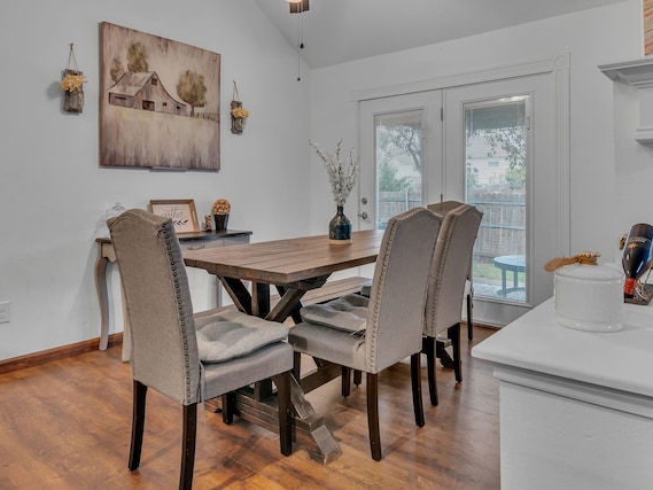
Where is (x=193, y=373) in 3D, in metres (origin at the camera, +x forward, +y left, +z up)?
(1.65, 0.45, -0.44)

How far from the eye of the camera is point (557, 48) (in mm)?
3476

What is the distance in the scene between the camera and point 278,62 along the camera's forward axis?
4.65 metres

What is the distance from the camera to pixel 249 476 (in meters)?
1.87

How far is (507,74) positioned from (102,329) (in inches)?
139

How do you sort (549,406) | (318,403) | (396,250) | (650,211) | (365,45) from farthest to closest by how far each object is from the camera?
1. (365,45)
2. (318,403)
3. (396,250)
4. (650,211)
5. (549,406)

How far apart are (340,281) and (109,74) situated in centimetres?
230

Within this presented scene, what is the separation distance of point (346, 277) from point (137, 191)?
2273 mm

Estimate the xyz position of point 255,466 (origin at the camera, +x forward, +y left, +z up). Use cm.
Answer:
(195, 28, -89)

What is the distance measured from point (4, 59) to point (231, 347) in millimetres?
2485

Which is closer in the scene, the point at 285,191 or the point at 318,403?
the point at 318,403

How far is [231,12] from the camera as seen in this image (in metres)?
4.19

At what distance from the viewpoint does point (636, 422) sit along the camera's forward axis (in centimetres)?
68

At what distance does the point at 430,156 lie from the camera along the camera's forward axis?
13.6ft

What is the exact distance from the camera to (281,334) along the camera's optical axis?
196 centimetres

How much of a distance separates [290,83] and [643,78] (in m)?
3.85

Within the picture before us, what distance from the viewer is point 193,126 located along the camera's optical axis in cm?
391

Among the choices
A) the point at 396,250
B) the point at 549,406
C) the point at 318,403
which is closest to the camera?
the point at 549,406

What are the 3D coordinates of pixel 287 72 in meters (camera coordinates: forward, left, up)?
(4.75, 0.38, 1.69)

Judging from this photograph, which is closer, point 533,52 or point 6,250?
point 6,250

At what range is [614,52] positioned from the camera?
324 centimetres

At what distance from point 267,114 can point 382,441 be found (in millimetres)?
3331

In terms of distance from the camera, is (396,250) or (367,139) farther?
(367,139)
